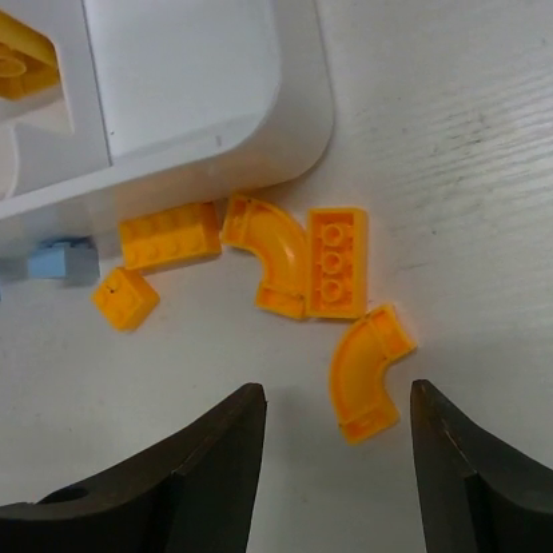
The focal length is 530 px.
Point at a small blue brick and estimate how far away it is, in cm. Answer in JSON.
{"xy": [72, 261], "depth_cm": 17.8}
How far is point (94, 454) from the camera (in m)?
0.197
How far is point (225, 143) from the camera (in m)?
0.124
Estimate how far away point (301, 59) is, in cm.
13.5
